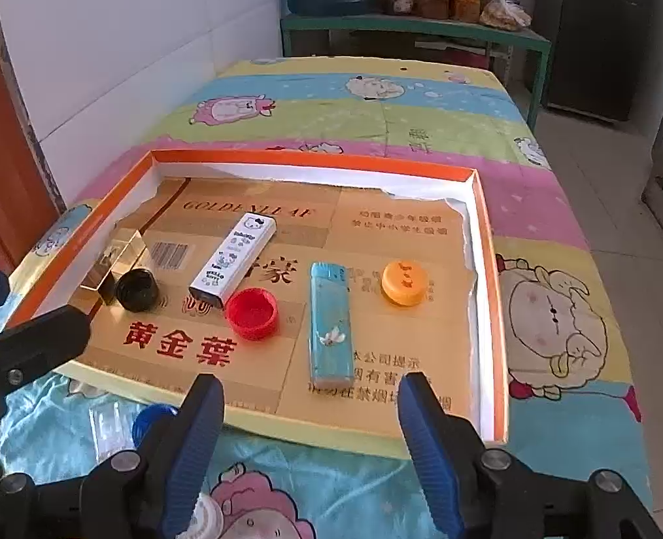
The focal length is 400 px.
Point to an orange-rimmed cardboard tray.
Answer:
[498, 318]

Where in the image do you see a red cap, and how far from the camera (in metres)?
(253,313), 0.242 metres

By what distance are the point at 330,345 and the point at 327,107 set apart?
370mm

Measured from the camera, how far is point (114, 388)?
19.3 centimetres

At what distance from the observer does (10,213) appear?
0.29 metres

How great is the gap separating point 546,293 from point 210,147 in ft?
1.20

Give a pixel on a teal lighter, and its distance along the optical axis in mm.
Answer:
(331, 323), 225 mm

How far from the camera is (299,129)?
1.448ft

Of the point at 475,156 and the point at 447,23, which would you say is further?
the point at 447,23

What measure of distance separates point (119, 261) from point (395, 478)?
236 millimetres

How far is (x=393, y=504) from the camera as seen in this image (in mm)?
165

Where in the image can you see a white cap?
(201, 524)

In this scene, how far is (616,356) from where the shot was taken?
215mm

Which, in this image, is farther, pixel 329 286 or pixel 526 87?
pixel 526 87

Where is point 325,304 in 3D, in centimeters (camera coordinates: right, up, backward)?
(-0.4, -2.0, -23.4)

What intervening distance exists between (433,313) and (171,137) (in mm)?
381

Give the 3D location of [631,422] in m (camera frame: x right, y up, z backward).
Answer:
(0.184, -0.091, -0.181)

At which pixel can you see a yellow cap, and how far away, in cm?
(405, 282), 24.5 cm

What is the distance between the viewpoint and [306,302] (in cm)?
25.0

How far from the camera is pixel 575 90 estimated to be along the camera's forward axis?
1741mm

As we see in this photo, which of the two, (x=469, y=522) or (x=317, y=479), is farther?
(x=317, y=479)

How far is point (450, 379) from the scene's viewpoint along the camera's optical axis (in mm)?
212

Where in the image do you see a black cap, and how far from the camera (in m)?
[136,289], 0.248 m
